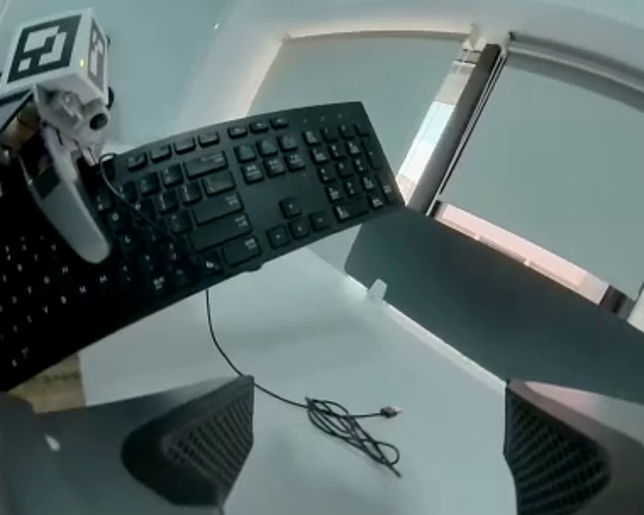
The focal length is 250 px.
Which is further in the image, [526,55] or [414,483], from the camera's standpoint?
[526,55]

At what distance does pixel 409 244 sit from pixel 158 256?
0.488 metres

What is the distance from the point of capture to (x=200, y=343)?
1.020 ft

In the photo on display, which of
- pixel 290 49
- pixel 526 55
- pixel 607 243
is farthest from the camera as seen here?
pixel 290 49

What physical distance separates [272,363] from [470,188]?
719 millimetres

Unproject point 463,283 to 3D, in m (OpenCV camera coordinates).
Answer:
(0.284, 0.055, 0.463)

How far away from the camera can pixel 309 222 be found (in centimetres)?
22.8

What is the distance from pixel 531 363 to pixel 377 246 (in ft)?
1.410

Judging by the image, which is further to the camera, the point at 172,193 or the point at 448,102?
the point at 448,102

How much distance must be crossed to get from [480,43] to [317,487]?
125.4 cm

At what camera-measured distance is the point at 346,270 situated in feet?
2.238

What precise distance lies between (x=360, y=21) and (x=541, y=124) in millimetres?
927

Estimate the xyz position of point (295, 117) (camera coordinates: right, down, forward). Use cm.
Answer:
(-3.0, -13.6, 23.8)

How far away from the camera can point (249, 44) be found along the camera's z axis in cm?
125.8

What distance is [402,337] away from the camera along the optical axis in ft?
1.615

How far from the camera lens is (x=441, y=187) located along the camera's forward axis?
74.0 centimetres

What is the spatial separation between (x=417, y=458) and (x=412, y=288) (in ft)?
1.205

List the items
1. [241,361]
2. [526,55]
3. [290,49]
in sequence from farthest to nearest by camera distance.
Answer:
[290,49], [526,55], [241,361]

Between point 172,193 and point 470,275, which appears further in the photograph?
point 470,275

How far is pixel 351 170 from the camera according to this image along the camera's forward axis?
244 mm

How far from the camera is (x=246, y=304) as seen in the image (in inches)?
16.80

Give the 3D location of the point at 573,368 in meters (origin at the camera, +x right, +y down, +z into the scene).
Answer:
(0.443, 0.211, 0.300)

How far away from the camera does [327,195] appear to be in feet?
0.773
